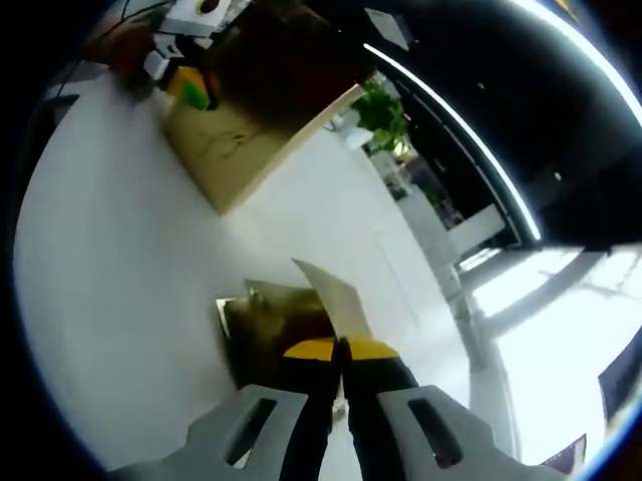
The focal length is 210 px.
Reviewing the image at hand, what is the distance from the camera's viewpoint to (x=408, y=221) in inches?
46.13

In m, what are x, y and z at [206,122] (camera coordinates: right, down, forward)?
(-0.106, -0.095, 0.128)

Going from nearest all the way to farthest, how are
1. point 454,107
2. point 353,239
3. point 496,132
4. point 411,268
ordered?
point 353,239, point 411,268, point 496,132, point 454,107

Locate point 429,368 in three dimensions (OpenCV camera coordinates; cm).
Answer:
(20.0, 27.6, 36.9)

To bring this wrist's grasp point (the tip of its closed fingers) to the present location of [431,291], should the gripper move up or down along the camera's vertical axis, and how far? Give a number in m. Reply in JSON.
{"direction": "down", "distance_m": 0.138}

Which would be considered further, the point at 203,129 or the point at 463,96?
the point at 463,96

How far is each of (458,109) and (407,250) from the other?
4127 millimetres

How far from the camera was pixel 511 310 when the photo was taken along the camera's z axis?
1.86m

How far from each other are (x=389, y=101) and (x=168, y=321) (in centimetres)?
92.2

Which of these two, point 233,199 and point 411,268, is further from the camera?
point 411,268

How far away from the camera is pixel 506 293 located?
2.41 m

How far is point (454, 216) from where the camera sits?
504.7 centimetres

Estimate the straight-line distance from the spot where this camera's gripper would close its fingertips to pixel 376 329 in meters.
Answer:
0.18

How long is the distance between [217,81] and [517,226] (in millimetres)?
6237

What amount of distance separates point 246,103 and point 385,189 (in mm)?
999

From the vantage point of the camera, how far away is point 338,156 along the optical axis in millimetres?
625

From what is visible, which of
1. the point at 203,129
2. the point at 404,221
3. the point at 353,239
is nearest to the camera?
the point at 203,129

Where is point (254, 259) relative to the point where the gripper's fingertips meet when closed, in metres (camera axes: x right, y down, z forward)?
(-0.085, -0.039, 0.051)

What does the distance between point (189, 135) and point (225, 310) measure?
150mm

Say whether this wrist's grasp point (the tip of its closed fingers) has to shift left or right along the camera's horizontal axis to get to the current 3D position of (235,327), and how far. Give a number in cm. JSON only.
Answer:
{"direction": "left", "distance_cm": 8.4}

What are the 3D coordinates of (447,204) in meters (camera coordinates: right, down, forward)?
(2.927, -0.957, 5.042)

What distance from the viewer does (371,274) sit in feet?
1.20

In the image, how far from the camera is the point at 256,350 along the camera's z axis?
129 millimetres

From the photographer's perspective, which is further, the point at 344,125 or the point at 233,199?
the point at 344,125

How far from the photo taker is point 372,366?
0.08 meters

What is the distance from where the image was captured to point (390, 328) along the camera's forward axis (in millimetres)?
321

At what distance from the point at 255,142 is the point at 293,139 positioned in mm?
28
